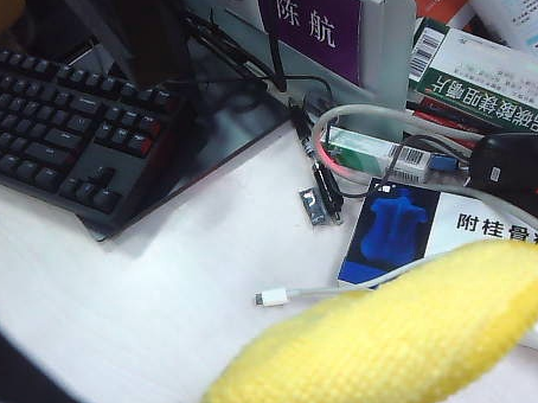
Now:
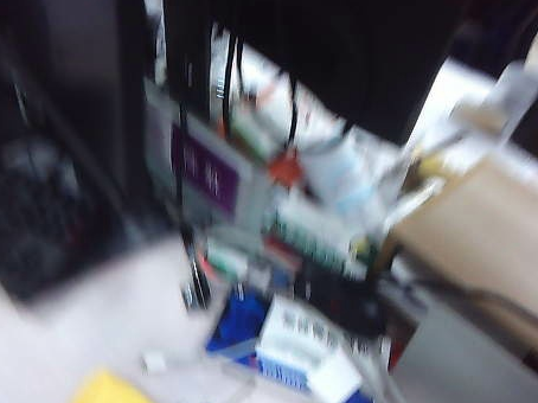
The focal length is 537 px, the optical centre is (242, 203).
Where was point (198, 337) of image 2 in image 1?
[330, 257]
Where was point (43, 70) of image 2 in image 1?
out of view
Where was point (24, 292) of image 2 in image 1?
[106, 225]
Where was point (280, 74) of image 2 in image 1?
out of view
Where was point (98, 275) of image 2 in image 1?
[193, 192]
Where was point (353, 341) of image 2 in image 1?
out of view
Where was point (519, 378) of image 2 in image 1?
out of view
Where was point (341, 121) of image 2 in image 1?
out of view
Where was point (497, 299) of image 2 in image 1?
out of view
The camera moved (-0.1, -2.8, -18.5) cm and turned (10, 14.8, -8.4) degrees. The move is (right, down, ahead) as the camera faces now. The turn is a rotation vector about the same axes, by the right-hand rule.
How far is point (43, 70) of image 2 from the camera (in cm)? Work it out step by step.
Match in image 1: out of view, so can't triangulate
Depth ≈ 40.6 cm
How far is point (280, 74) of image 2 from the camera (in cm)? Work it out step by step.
Match in image 1: out of view, so can't triangulate
Depth ≈ 60.4 cm
